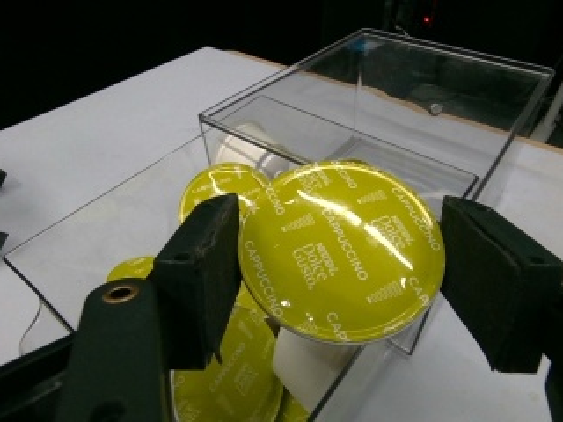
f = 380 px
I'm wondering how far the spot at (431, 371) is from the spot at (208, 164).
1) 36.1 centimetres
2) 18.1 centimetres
2
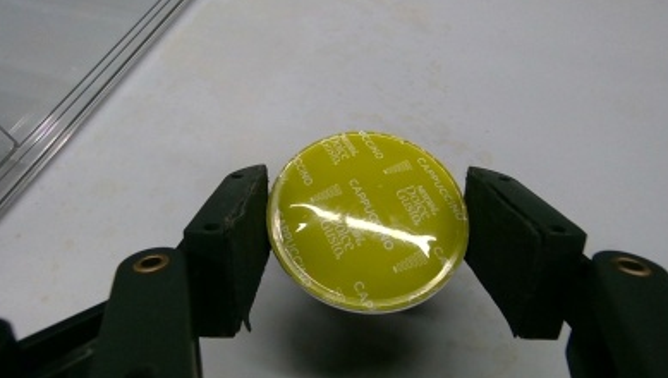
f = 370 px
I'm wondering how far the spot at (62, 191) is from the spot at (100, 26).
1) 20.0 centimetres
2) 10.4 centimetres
2
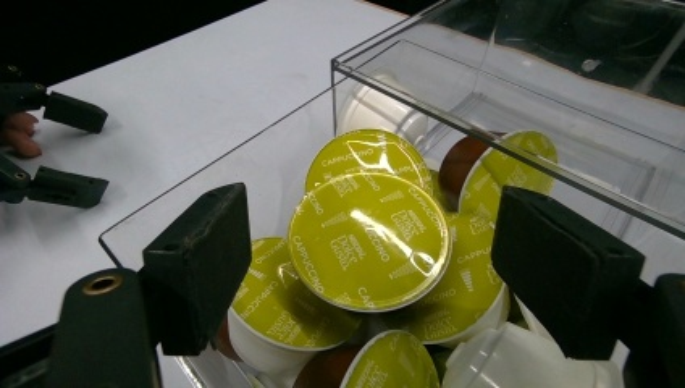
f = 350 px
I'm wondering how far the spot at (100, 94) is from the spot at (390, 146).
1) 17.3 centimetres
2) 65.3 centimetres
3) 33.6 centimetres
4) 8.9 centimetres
3
